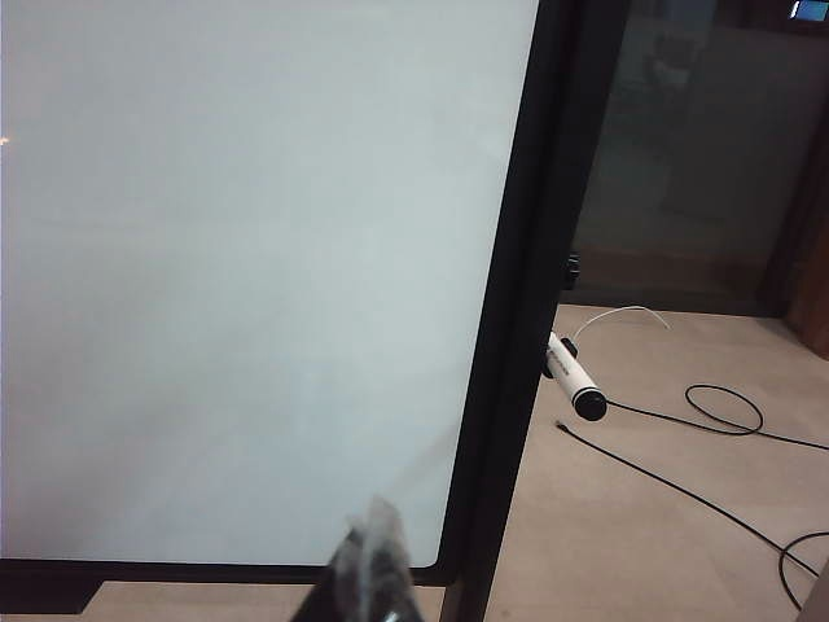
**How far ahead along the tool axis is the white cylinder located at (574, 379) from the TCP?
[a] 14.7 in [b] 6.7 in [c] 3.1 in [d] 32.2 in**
[b] 6.7 in

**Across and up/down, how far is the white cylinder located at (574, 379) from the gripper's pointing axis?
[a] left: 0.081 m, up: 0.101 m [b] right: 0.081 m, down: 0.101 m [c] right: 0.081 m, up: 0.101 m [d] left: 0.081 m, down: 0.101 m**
[b] right: 0.081 m, down: 0.101 m

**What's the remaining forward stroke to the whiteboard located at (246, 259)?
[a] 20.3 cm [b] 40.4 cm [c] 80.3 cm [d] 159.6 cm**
[a] 20.3 cm

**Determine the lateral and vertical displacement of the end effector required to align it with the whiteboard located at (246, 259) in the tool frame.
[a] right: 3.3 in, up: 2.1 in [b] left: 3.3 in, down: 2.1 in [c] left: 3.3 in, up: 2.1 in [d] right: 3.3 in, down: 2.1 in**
[b] left: 3.3 in, down: 2.1 in

